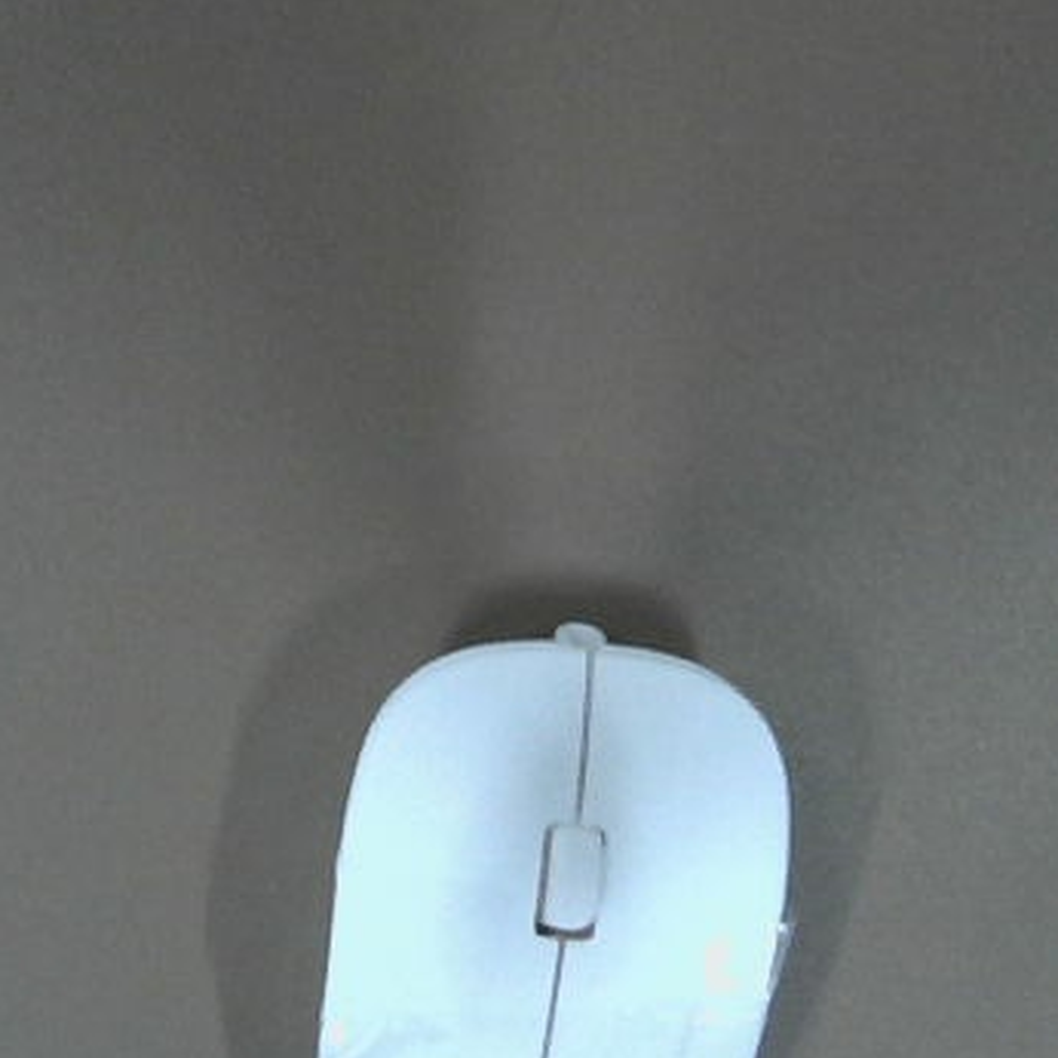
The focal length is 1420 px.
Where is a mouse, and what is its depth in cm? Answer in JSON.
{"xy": [559, 909], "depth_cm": 17.4}
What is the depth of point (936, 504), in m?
0.176
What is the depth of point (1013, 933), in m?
0.210
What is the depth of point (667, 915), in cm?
17.6
